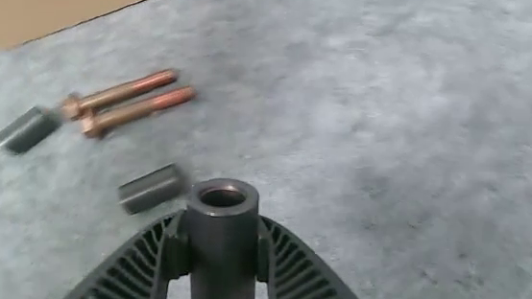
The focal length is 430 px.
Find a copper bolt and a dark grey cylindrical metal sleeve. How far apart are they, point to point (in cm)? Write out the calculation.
Copper bolt: at (77, 105), depth ≈ 27.3 cm
Dark grey cylindrical metal sleeve: at (220, 220), depth ≈ 10.0 cm
Offset in the image plane ≈ 11.1 cm
Depth offset = 27.3 − 10.0 = 17.3 cm
Distance = √(offset in the image plane² + depth offset²) = √(11.1² + 17.3²) = 20.6 cm
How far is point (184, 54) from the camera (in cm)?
29.2
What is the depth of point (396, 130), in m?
0.24
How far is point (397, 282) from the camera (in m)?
0.21
